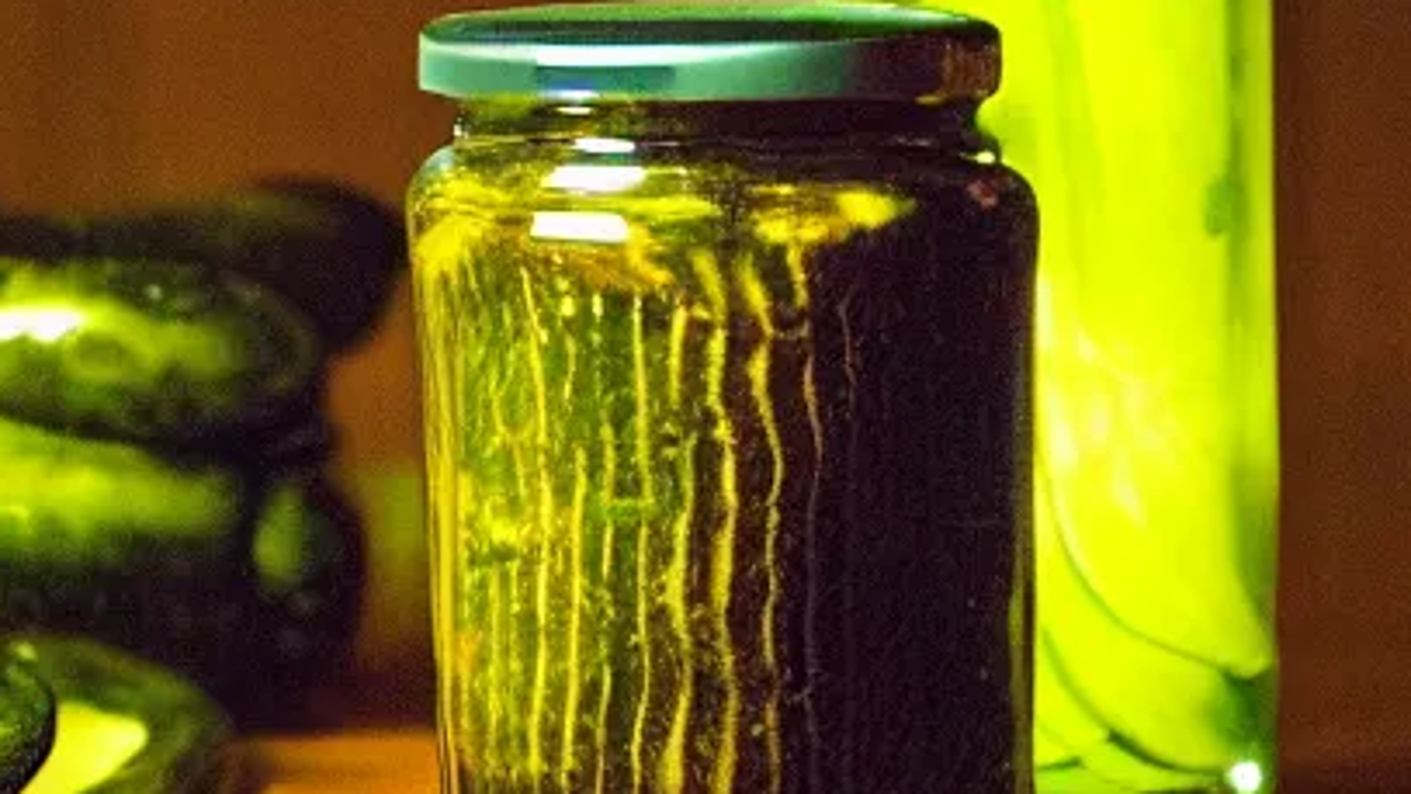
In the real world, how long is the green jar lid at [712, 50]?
I'd put the green jar lid at [712, 50] at 7.6 cm.
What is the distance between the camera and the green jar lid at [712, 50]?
66.2 cm or so.
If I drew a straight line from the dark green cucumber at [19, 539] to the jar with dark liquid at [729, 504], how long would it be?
About 18.9 cm.
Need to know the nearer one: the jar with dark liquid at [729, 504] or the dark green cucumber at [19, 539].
The jar with dark liquid is nearer the lens.
